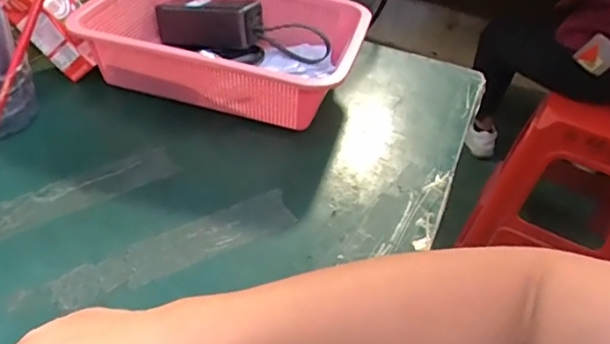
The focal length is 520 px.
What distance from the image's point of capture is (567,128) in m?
1.13

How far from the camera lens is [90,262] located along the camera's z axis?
393mm

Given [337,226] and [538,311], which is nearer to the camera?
[538,311]

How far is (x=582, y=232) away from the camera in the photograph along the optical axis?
147.1cm

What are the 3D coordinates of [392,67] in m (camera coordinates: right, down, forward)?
(0.115, -0.139, 0.691)

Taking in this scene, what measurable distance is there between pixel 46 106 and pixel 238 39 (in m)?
0.22

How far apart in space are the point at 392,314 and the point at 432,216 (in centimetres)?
21.5

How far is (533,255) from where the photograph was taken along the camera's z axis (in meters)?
0.30

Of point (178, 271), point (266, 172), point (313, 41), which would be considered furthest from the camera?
point (313, 41)

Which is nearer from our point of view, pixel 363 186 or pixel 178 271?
pixel 178 271

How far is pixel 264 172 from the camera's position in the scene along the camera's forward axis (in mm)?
494

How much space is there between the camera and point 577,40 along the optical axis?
4.166 feet

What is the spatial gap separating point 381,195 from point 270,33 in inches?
11.21

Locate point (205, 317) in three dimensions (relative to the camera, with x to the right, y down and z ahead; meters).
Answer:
(-0.050, 0.073, 0.261)

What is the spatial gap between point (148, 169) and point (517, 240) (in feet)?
3.65

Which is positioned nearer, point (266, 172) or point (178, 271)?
point (178, 271)

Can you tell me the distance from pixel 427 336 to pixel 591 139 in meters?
1.04

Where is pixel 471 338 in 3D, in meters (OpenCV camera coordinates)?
(0.084, 0.084, 0.271)

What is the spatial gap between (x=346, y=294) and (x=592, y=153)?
108.2 centimetres

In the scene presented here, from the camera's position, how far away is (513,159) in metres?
1.30

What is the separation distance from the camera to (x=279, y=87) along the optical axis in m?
0.50

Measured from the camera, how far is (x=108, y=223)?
422 mm

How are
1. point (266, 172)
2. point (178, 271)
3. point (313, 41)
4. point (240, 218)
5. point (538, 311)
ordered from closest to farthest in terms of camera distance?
point (538, 311)
point (178, 271)
point (240, 218)
point (266, 172)
point (313, 41)
